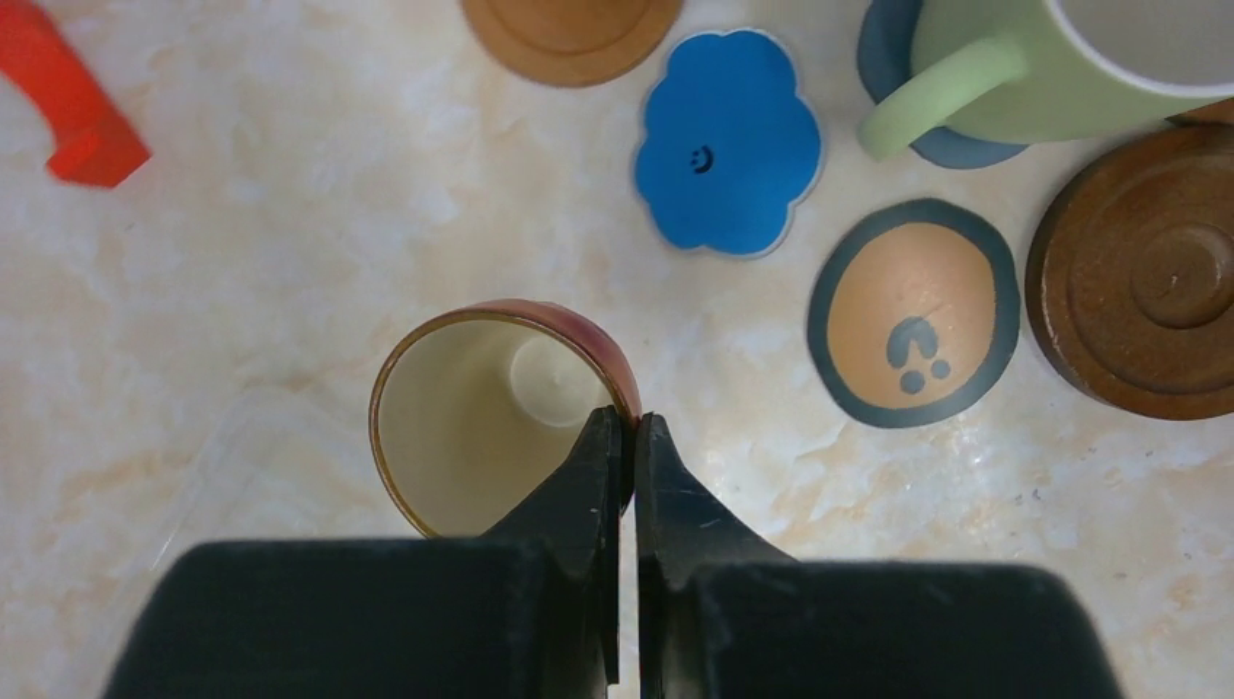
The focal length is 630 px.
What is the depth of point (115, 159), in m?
0.254
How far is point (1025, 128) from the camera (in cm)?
19.0
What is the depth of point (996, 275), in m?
0.247
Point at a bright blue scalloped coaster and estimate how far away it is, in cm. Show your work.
Position in the image: (731, 153)
Endpoints: (644, 131), (822, 152)
Size in the image = √((822 − 644)² + (152 − 131)²) = 179 px
Real size ≈ 7.0 cm
Distance from the camera = focal length × real size / size in the image = 630 × 7.0 / 179 = 24.6 cm
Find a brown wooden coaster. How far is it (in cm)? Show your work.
Position in the image: (1128, 280)
Endpoints: (1129, 144), (1129, 409)
Size in the image = 409 − 144 = 265 px
Real size ≈ 10.0 cm
Distance from the camera = focal length × real size / size in the image = 630 × 10.0 / 265 = 23.8 cm
